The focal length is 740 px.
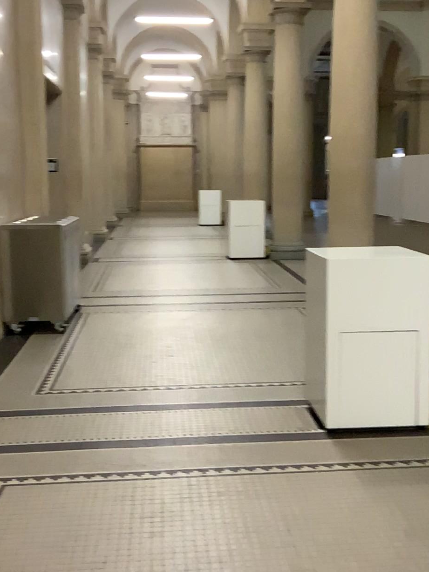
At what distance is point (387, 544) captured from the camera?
9.69 feet

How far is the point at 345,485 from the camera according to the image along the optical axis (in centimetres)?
352

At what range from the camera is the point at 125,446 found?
403 centimetres

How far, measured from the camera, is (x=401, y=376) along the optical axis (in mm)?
4208

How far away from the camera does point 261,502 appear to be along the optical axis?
3.34 m

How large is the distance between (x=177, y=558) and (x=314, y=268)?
2065mm

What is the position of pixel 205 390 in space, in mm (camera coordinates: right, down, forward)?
(-56, 676, 4823)

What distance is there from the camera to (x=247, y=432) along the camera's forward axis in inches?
167

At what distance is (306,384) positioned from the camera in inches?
189

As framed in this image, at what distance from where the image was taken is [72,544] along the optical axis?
9.77ft

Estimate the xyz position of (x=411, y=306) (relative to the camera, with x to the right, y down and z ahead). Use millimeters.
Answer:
(1104, 117, 4145)

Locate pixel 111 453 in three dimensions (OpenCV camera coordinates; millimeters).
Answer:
(-539, 876, 3925)

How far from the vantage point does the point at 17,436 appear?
13.7 feet
